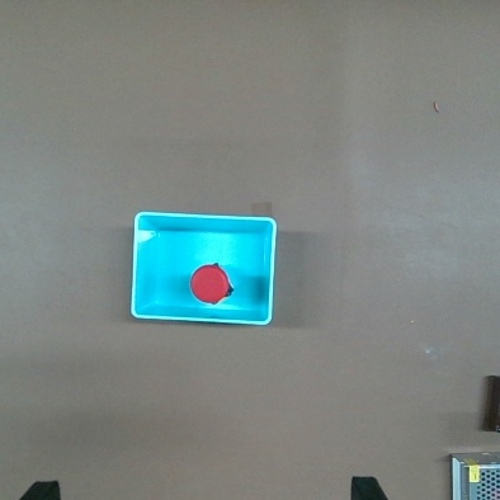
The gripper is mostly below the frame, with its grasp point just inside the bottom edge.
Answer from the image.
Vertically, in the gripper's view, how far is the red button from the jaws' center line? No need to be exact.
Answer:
up 50 millimeters
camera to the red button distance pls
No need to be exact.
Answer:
499 millimeters
